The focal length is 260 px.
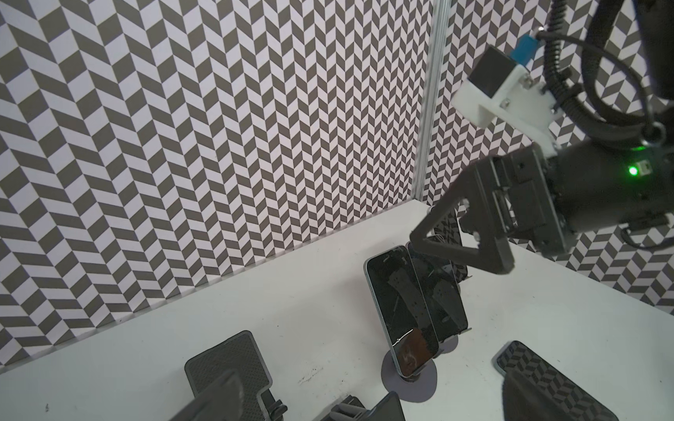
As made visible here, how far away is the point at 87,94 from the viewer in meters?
0.405

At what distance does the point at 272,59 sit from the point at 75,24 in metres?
0.251

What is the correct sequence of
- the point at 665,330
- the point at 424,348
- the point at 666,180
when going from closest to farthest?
1. the point at 666,180
2. the point at 424,348
3. the point at 665,330

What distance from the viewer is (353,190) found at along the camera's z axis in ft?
2.493

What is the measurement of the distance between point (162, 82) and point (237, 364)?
0.398 meters

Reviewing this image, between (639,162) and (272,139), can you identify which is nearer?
(639,162)

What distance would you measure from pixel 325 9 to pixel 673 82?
562 millimetres

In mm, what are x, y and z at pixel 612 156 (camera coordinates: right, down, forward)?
(160, -31, 138)

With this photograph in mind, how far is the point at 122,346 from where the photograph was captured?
44.1 cm

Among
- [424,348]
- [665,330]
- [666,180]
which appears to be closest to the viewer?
[666,180]

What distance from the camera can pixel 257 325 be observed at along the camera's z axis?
0.461m

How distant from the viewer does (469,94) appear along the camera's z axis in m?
0.204

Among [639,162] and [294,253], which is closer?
[639,162]

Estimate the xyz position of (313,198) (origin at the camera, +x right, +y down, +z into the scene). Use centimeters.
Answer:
(-5.3, -2.5, 68.6)

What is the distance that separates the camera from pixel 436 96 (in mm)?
793

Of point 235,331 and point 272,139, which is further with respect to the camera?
point 272,139

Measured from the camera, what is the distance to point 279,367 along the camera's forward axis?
0.393 m

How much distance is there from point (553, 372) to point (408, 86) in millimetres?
694

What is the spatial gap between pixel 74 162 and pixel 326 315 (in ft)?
1.389

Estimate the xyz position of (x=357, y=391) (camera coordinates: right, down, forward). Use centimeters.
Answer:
(2.9, 24.1, 35.2)

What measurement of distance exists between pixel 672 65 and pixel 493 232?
0.107m

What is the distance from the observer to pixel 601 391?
1.048ft

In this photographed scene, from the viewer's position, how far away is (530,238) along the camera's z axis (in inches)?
6.02
